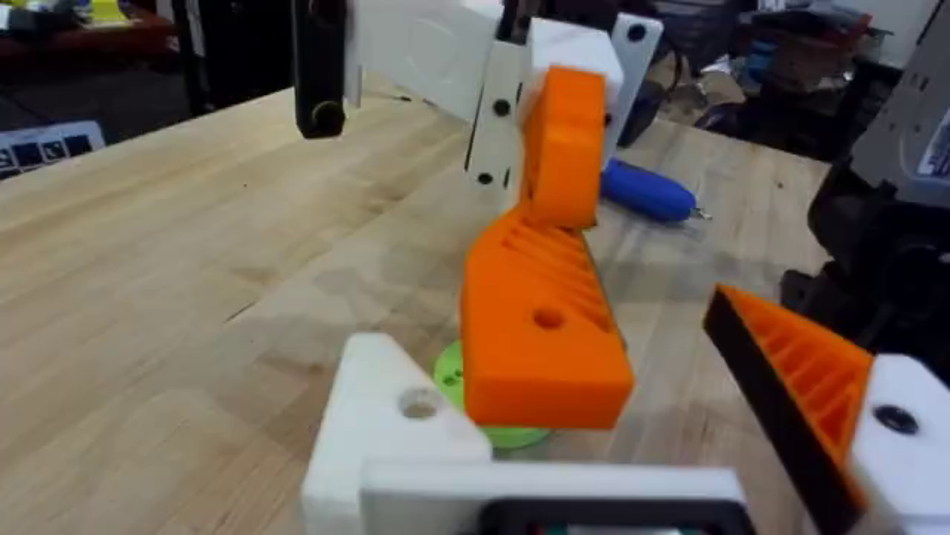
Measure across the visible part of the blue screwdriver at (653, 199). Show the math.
True size ≈ 4.6 cm
Opposite edges: (647, 216), (664, 176)
Size in pixels = √((664 - 647)² + (216 - 176)²) = 43 px
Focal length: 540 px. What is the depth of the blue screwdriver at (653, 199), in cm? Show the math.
Distance = focal length · true size / size in pixels = 540 · 4.6 / 43 = 57.8 cm
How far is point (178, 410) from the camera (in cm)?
33.1
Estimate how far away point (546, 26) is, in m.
0.214
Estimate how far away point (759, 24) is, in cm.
175.0
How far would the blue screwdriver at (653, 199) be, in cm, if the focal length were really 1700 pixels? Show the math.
Distance = focal length · true size / size in pixels = 1700 · 4.6 / 43 = 181.9 cm
